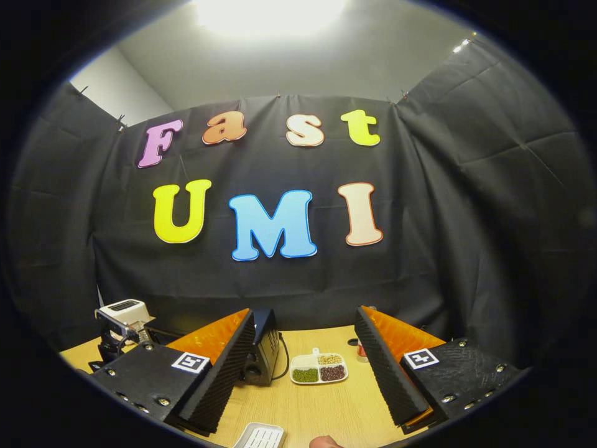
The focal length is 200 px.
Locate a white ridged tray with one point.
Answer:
(259, 435)

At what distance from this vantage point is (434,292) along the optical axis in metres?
0.706

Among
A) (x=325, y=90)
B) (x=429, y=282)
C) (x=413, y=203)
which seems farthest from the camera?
(x=325, y=90)

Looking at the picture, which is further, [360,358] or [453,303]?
[453,303]

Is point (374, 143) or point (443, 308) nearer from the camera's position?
point (443, 308)

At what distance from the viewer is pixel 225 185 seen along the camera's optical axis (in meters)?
0.869

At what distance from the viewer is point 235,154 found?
89.4 cm

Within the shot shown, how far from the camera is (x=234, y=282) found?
80.4 cm

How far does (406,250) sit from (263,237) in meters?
0.670

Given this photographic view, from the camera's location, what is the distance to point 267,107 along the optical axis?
951 millimetres

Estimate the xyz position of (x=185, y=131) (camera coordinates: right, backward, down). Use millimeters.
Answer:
(-653, -894, -603)

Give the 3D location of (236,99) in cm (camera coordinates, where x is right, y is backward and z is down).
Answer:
(-38.1, -95.2, -85.9)

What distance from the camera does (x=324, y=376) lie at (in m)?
0.395

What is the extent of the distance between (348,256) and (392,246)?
8.77 inches

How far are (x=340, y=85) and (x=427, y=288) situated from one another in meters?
2.544

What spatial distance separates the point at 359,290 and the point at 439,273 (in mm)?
391

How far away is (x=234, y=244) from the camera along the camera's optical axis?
835 millimetres

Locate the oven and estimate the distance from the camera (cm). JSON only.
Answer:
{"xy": [263, 348], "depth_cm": 38.5}

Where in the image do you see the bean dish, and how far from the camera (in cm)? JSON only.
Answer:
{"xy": [318, 368], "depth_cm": 43.3}

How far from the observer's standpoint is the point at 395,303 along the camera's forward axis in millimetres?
788
